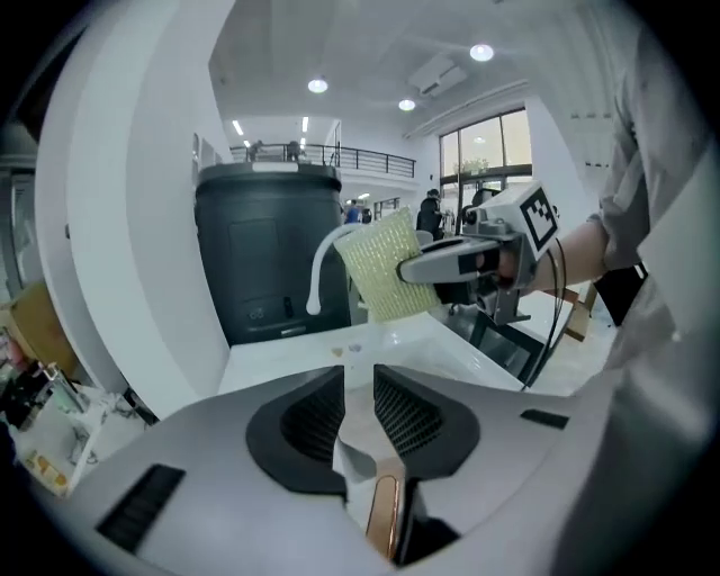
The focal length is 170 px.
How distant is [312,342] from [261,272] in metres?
0.279

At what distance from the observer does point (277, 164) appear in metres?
0.392

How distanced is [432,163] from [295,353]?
7.831 m

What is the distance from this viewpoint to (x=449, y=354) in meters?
0.451

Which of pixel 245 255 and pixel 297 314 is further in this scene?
pixel 297 314

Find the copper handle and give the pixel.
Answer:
[385,513]

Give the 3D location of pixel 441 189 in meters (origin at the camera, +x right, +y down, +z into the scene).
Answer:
(3.318, -3.885, 5.897)

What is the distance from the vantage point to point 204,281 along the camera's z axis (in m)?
0.373

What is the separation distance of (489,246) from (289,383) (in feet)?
0.639

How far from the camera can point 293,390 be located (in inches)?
2.97

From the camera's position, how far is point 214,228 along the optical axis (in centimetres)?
41.7

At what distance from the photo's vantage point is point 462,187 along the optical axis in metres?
4.858

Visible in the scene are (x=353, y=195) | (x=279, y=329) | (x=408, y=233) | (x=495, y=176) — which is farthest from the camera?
(x=353, y=195)

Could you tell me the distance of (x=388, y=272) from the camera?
183 mm

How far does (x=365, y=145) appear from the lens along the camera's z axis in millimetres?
4840

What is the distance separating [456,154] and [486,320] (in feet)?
22.238

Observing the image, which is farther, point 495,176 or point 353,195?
point 353,195

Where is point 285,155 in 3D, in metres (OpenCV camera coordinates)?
(-2.233, -3.983, 4.203)
